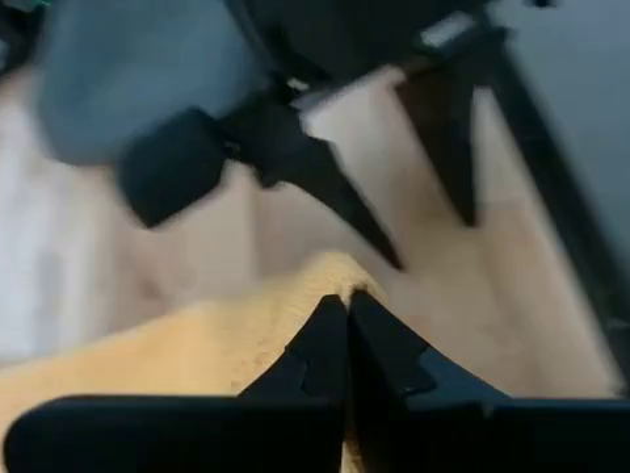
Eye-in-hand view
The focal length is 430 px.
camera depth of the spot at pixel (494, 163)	220 millimetres
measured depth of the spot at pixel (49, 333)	285 millimetres
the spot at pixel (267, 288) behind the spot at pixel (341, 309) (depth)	141 millimetres
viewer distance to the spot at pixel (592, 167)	201 millimetres
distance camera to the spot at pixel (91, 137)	324 millimetres
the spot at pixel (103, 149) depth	316 millimetres
